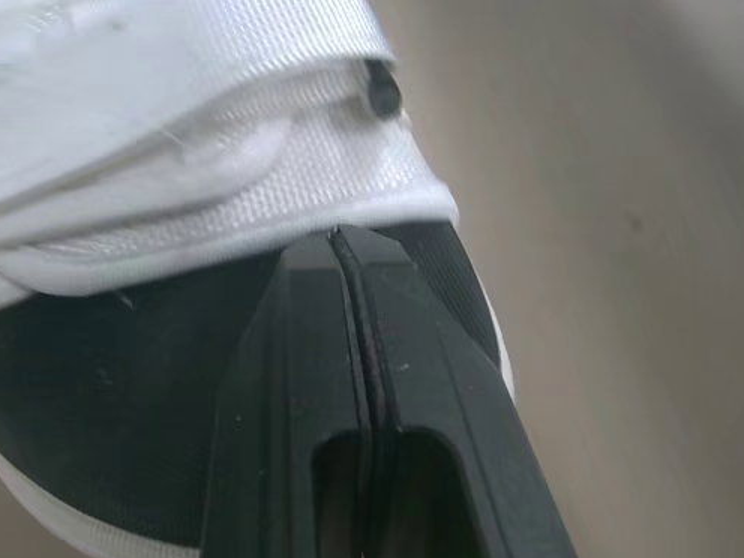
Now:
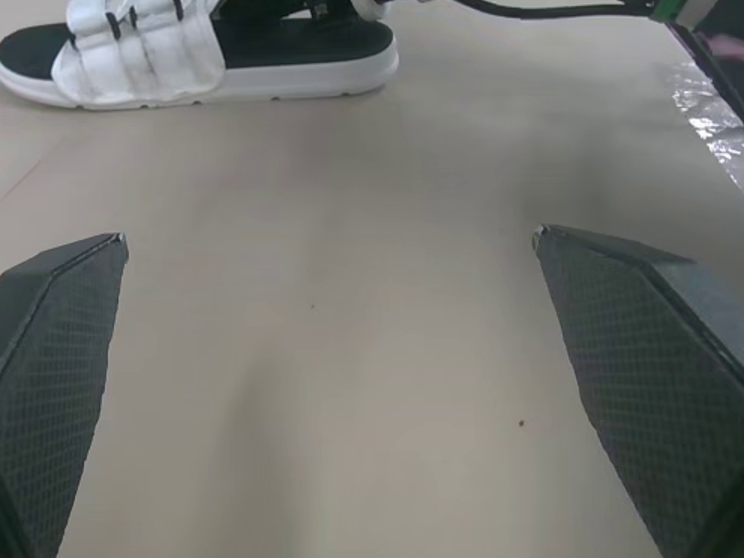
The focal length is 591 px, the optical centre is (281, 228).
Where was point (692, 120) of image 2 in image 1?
out of view
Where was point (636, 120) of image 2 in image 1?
out of view
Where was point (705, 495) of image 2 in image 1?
on the gripper
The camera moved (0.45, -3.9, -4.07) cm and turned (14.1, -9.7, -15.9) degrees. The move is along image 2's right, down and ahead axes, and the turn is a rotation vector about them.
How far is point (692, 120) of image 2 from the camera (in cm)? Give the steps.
Same point in image 1: out of view, so can't triangulate
Depth ~ 33.3 cm
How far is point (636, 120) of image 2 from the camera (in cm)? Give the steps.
Same point in image 1: out of view, so can't triangulate
Depth ~ 33.5 cm
